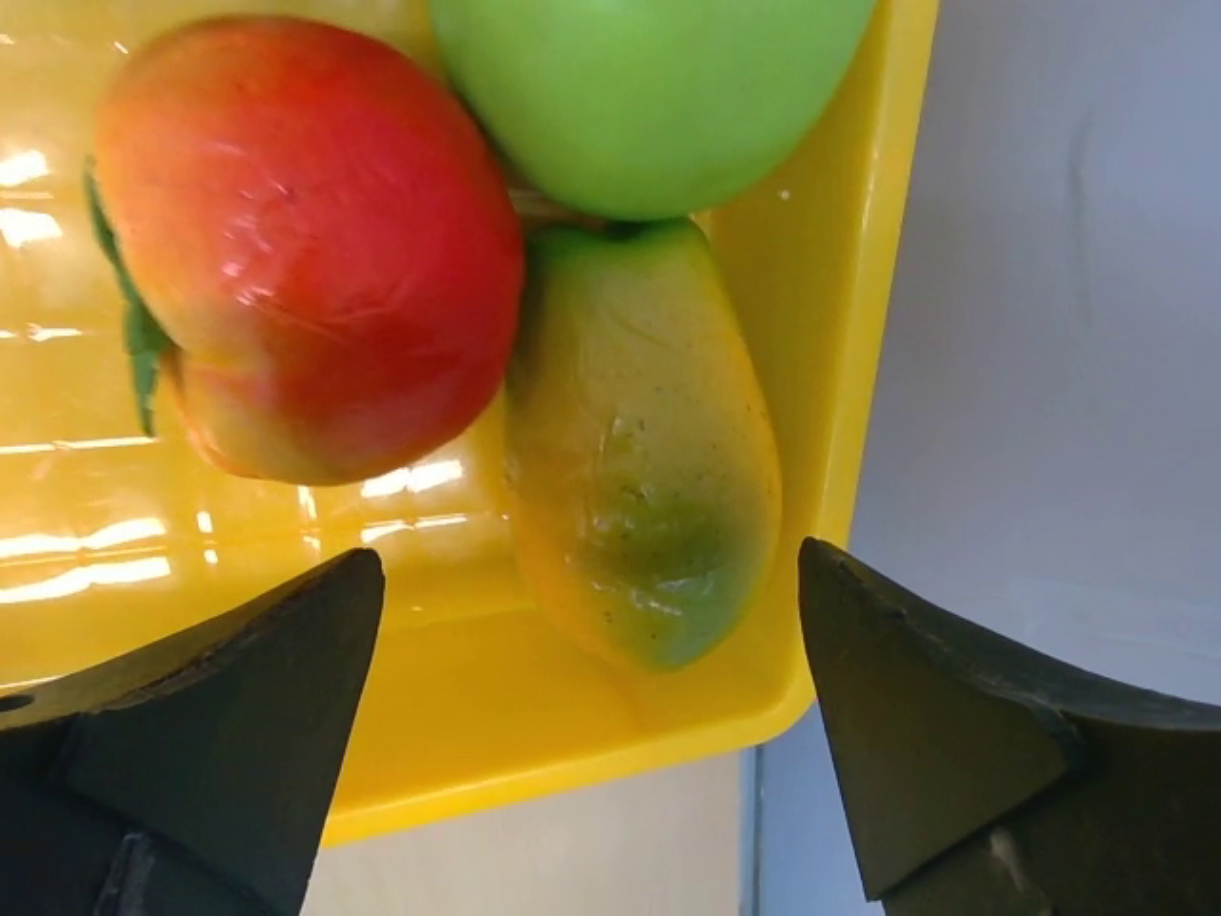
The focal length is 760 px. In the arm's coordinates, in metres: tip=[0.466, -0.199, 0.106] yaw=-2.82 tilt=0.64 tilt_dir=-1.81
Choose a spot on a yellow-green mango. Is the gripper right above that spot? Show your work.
Yellow-green mango: pixel (640, 458)
Where the gripper would land: (572, 541)
Gap right in the image ≈ 0.013 m
Gap up in the image ≈ 0.018 m
Image right, in the arm's axes = (cos(yaw), sin(yaw)) = (cos(-2.82), sin(-2.82)) = (-0.949, -0.316)
Image up, in the arm's axes = (-sin(yaw), cos(yaw)) = (0.316, -0.949)
Move = gap right × image right + gap up × image up = 0.013 × (-0.949, -0.316) + 0.018 × (0.316, -0.949) = (-0.007, -0.021) m
New position = tip + move = (0.466, -0.199) + (-0.007, -0.021) = (0.459, -0.220) m
Distance to move = √((-0.007)² + (-0.021)²) = 0.022 m
Lined up (within 0.02 m)? 0.022 ≥ 0.02, so no
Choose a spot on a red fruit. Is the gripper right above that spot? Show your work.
Red fruit: pixel (306, 249)
Where the gripper would land: (572, 541)
Gap right in the image ≈ -0.044 m
Gap up in the image ≈ 0.061 m
Image right, in the arm's axes = (cos(yaw), sin(yaw)) = (cos(-2.82), sin(-2.82)) = (-0.949, -0.316)
Image up, in the arm's axes = (-sin(yaw), cos(yaw)) = (0.316, -0.949)
Move = gap right × image right + gap up × image up = -0.044 × (-0.949, -0.316) + 0.061 × (0.316, -0.949) = (0.061, -0.044) m
New position = tip + move = (0.466, -0.199) + (0.061, -0.044) = (0.527, -0.243) m
Distance to move = √(0.061² + (-0.044)²) = 0.075 m
Lined up (within 0.02 m)? 0.075 ≥ 0.02, so no
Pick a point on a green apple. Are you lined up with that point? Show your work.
Green apple: pixel (640, 94)
Where the gripper would land: (572, 541)
Gap right in the image ≈ 0.010 m
Gap up in the image ≈ 0.084 m
Image right, in the arm's axes = (cos(yaw), sin(yaw)) = (cos(-2.82), sin(-2.82)) = (-0.949, -0.316)
Image up, in the arm's axes = (-sin(yaw), cos(yaw)) = (0.316, -0.949)
Move = gap right × image right + gap up × image up = 0.010 × (-0.949, -0.316) + 0.084 × (0.316, -0.949) = (0.017, -0.083) m
New position = tip + move = (0.466, -0.199) + (0.017, -0.083) = (0.483, -0.282) m
Distance to move = √(0.017² + (-0.083)²) = 0.085 m
Lined up (within 0.02 m)? 0.085 ≥ 0.02, so no
